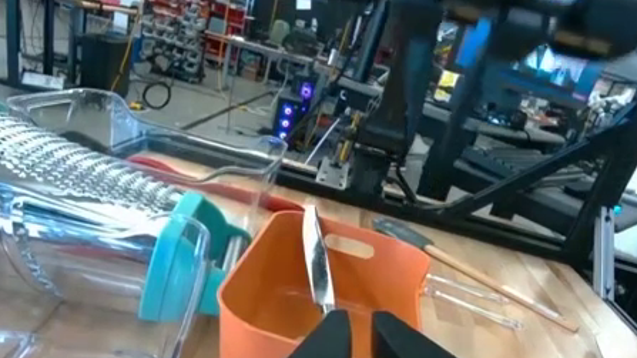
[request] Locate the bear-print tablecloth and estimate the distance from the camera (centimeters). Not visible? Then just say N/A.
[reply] N/A
